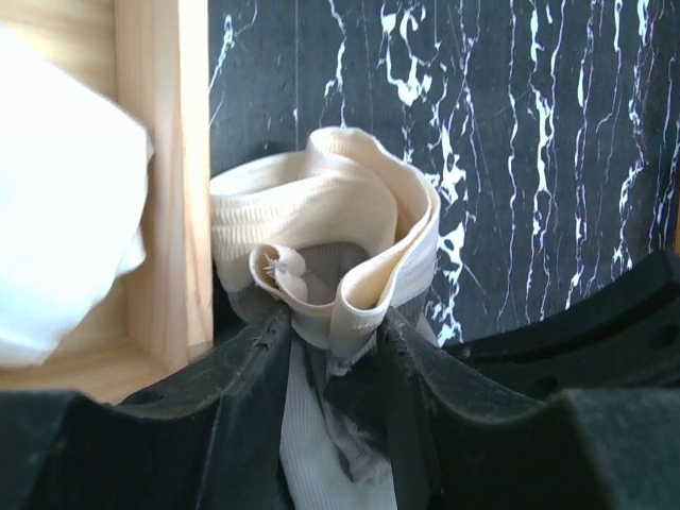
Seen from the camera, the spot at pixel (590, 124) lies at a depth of 340 mm.
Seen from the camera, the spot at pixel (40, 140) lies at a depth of 89 mm.
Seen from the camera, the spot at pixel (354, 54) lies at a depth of 190 mm.
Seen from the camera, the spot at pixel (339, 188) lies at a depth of 151 mm.
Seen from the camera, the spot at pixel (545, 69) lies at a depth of 290 mm.
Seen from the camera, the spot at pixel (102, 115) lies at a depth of 100 mm.
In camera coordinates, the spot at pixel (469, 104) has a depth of 243 mm.
